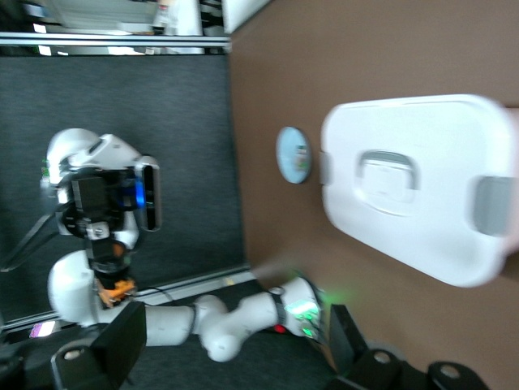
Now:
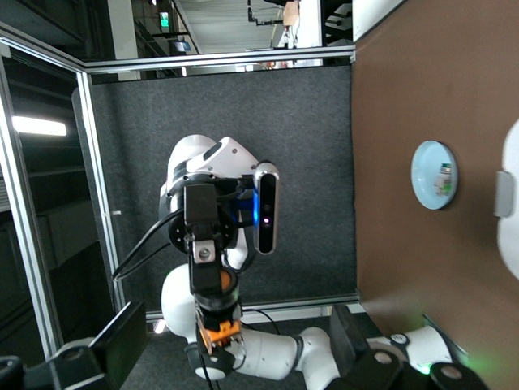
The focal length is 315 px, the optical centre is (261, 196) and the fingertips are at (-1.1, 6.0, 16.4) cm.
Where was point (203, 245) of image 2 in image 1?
[97, 226]
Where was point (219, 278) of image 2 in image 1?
[112, 248]
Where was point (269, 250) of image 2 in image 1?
[154, 227]
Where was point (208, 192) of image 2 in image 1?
[96, 184]
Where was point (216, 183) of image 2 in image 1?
[102, 175]
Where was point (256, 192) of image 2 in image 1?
[140, 180]
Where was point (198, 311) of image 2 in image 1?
[95, 277]
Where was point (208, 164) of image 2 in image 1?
[93, 159]
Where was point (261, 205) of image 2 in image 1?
[145, 191]
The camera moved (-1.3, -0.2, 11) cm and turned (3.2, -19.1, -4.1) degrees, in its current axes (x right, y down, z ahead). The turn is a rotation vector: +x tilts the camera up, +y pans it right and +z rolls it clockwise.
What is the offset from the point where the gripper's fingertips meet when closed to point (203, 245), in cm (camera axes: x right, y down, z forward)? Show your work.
In image 1: (97, 226)
Lens distortion: small, but the shift is too small to rely on once the turn is undone
Estimated depth ≈ 26.9 cm
Right of the camera = (x − centre x) × depth / focal length = (203 − 261) × 26.9 / 315 = -5.0 cm
Down from the camera = (y − centre y) × depth / focal length = (245 − 196) × 26.9 / 315 = 4.2 cm
Offset = (right, down, depth) − fingertips = (-5.0, 4.2, 26.9) − (-1.1, 6.0, 16.4) = (-3.9, -1.8, 10.5) cm
Would the fingertips close on that exact spot? no
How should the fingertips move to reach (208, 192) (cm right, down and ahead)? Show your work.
In image 1: (96, 184)
Lens distortion: small
With the camera's turn undone = (96, 184) rotated by (-3.2, 19.1, 4.1) degrees = (214, 195)
Parallax in x = 214 − 208 = 6 px, too small to triangulate
Estimated depth ≈ 28.5 cm
Right of the camera = (x − centre x) × depth / focal length = (208 − 261) × 28.5 / 315 = -4.8 cm
Down from the camera = (y − centre y) × depth / focal length = (192 − 196) × 28.5 / 315 = -0.4 cm
Offset = (right, down, depth) − fingertips = (-4.8, -0.4, 28.5) − (-1.1, 6.0, 16.4) = (-3.7, -6.4, 12.1) cm
Would the fingertips close on that exact spot? no
